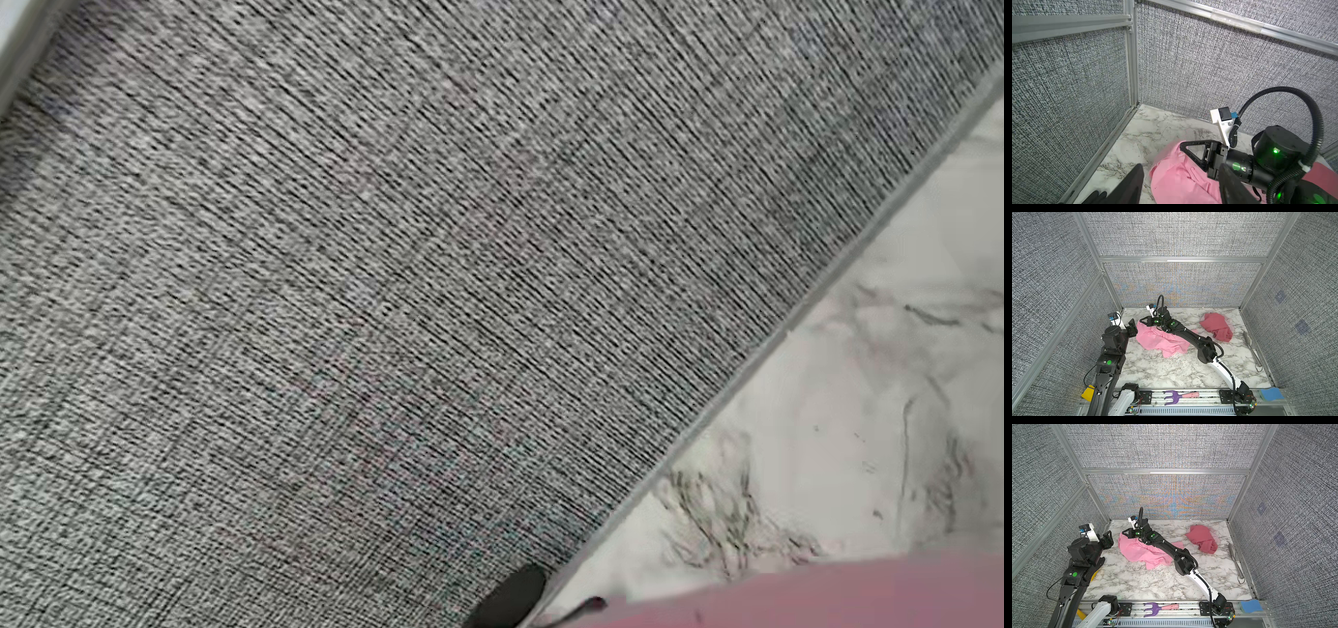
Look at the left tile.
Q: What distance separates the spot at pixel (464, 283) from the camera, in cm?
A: 41.9 cm
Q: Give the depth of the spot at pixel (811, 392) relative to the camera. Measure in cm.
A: 35.0 cm
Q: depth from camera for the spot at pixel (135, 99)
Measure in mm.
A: 354 mm
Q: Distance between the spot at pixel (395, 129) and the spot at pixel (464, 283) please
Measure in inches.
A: 3.6 in
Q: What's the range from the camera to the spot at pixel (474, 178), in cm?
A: 39.9 cm
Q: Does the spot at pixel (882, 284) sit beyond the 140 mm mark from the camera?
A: yes
